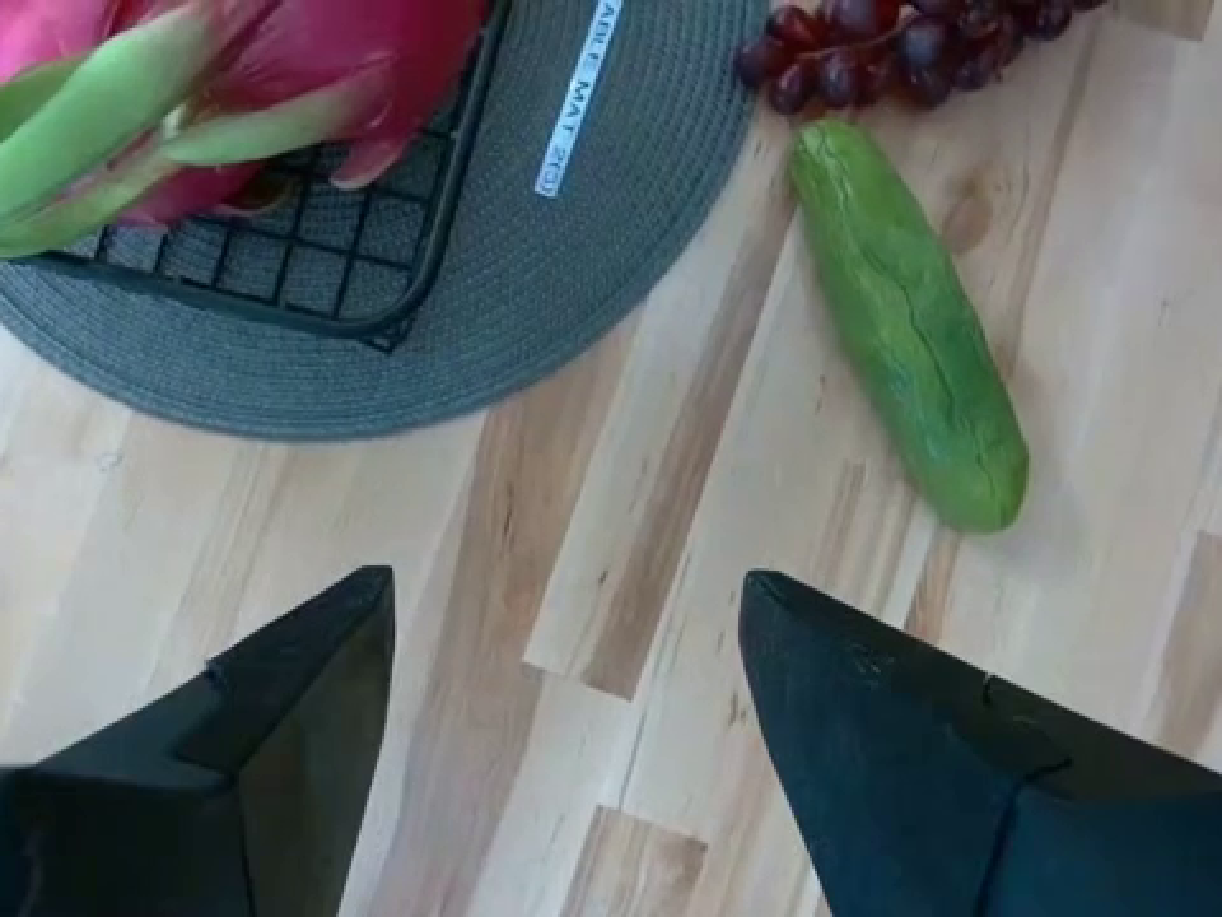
<question>From where this photo was taken, how far away is the cucumber?
1: 42.0cm
2: 28.6cm
3: 61.5cm</question>
<answer>2: 28.6cm</answer>
<question>How long is the cucumber at its longest point?
1: 16.2cm
2: 71.7cm
3: 34.1cm
4: 7.7cm</question>
<answer>1: 16.2cm</answer>
